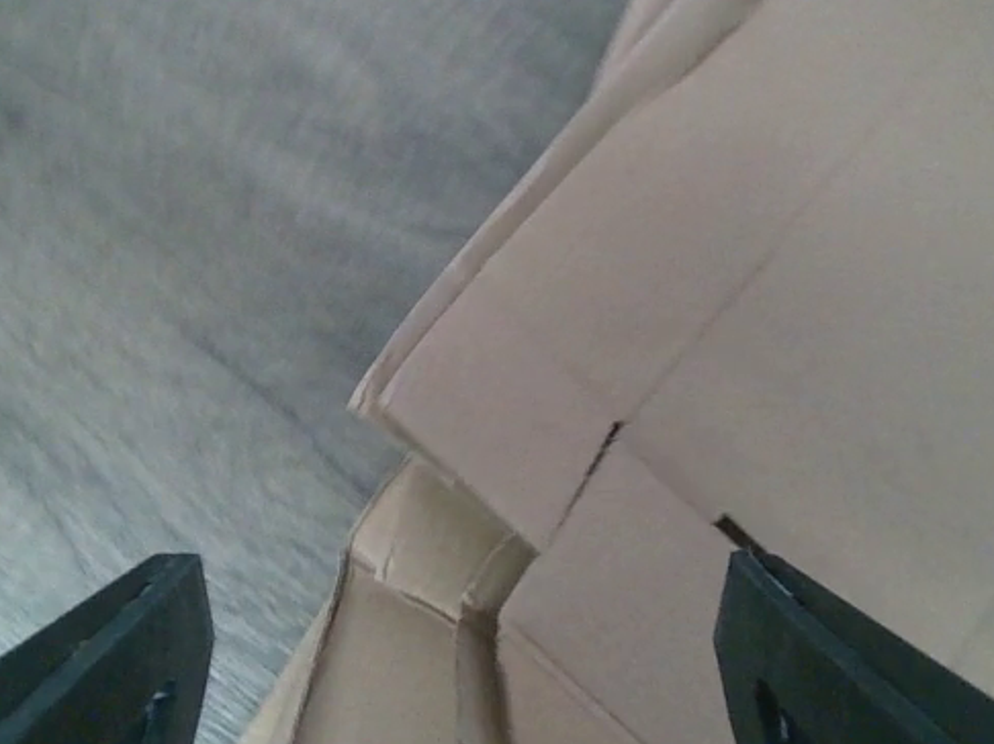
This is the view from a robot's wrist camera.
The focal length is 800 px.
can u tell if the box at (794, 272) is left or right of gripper Right.
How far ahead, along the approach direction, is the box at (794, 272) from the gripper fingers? 0.105 meters.
